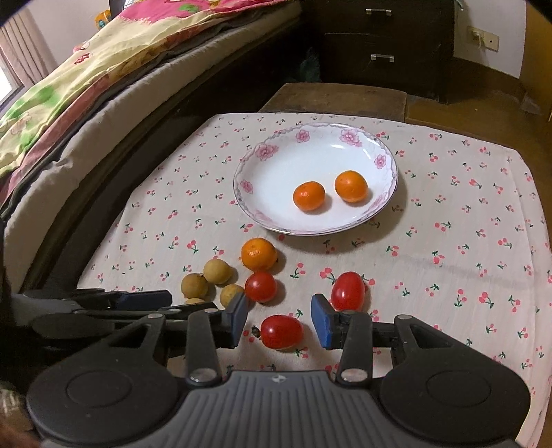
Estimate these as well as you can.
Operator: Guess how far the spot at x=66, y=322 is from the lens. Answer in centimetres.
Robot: 10 centimetres
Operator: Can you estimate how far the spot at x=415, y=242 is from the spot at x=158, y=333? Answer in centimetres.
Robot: 24 centimetres
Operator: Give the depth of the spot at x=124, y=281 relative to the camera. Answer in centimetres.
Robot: 29 centimetres
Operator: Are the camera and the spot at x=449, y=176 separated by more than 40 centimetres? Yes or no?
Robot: no
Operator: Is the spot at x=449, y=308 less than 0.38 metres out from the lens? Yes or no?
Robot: yes
